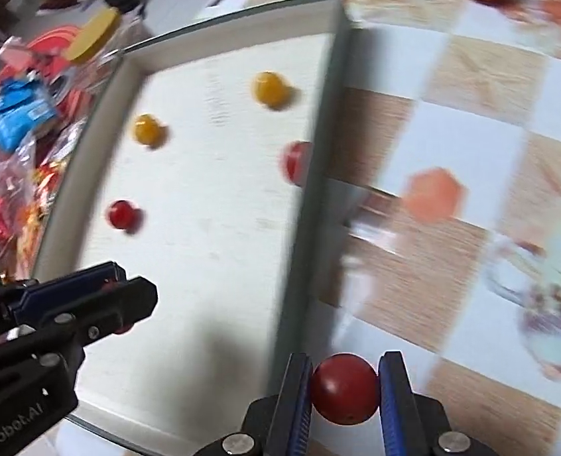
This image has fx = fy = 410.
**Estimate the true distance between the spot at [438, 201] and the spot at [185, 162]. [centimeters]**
Around 16.7 cm, point to point.

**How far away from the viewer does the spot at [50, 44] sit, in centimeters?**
Roughly 97.3 cm from the viewpoint.

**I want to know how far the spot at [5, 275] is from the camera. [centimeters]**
56.0 cm.

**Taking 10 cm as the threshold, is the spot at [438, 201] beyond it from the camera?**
yes

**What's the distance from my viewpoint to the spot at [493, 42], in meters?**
The camera is 0.213 m from the spot at [493, 42].

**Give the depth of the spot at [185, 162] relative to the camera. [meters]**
It's roughly 0.271 m from the lens.

